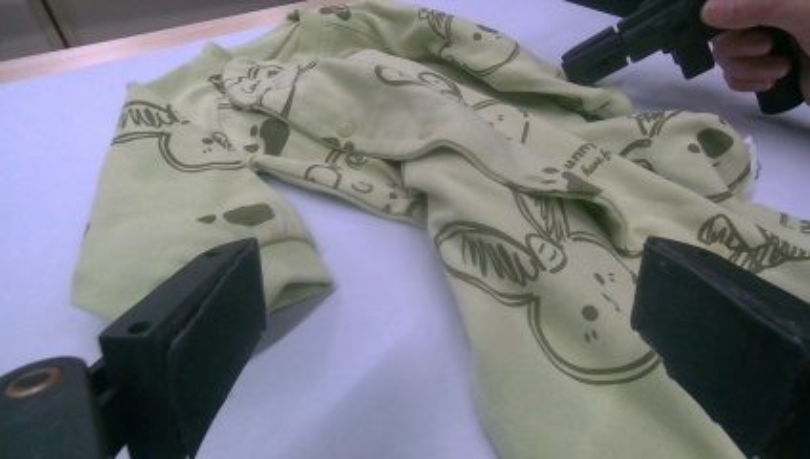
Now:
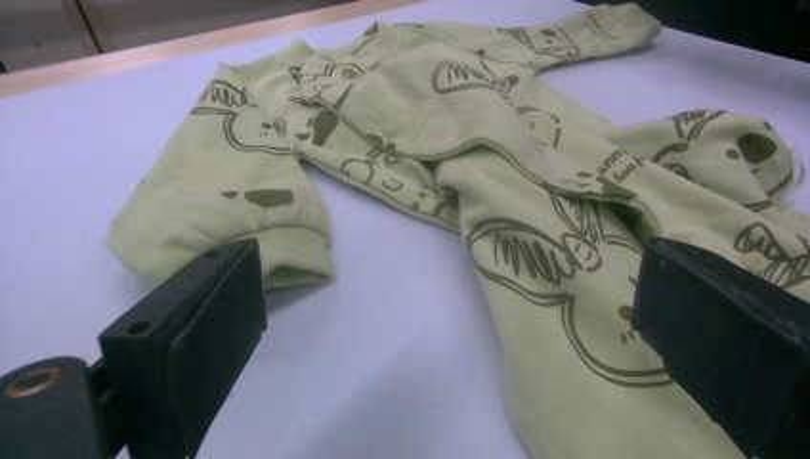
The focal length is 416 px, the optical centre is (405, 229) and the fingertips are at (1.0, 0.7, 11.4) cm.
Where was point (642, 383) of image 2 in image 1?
[606, 381]
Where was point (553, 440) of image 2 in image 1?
[519, 439]
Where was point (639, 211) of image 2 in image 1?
[604, 206]
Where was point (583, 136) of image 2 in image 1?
[551, 130]
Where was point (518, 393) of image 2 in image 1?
[486, 390]
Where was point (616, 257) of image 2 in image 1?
[581, 254]
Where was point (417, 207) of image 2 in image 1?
[389, 209]
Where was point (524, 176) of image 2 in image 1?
[488, 177]
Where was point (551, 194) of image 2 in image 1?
[515, 193]
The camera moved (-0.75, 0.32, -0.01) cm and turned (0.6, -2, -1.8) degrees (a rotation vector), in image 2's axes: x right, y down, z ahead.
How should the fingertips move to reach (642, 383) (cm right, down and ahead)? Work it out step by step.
In image 1: (606, 381)
Lens distortion: small
Corrected for the turn = (606, 381) rotated by (-0.6, 2, 1.8) degrees = (620, 395)
Disparity in x = 620 − 642 = -22 px
Pixels from centre = 620 − 405 = 215 px
Depth = (focal length × move right − pixels from centre × move ahead) / disparity = (416 × (-0.75) − 215 × (-0.01)) / (-22) = (-312 − (-2.15)) / (-22) = -309.85 / (-22) = 14.1 cm
Right of the camera = (x − centre x) × depth / focal length = (642 − 405) × 14.1 / 416 = 8.0 cm
Down from the camera = (y − centre y) × depth / focal length = (383 − 229) × 14.1 / 416 = 5.2 cm
From the fingertips = (right, down, depth) − fingertips = (8.0, 5.2, 14.1) − (1.0, 0.7, 11.4) = (7.0, 4.5, 2.7) cm
Between the fingers? no
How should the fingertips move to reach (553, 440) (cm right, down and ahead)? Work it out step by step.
In image 1: (519, 439)
Lens distortion: small
Corrected for the turn = (519, 439) rotated by (-0.6, 2, 1.8) degrees = (529, 450)
Disparity in x = 529 − 553 = -24 px
Pixels from centre = 529 − 405 = 124 px
Depth = (focal length × move right − pixels from centre × move ahead) / disparity = (416 × (-0.75) − 124 × (-0.01)) / (-24) = (-312 − (-1.24)) / (-24) = -310.76 / (-24) = 12.9 cm
Right of the camera = (x − centre x) × depth / focal length = (553 − 405) × 12.9 / 416 = 4.6 cm
Down from the camera = (y − centre y) × depth / focal length = (440 − 229) × 12.9 / 416 = 6.5 cm
From the fingertips = (right, down, depth) − fingertips = (4.6, 6.5, 12.9) − (1.0, 0.7, 11.4) = (3.6, 5.8, 1.5) cm
Between the fingers? no
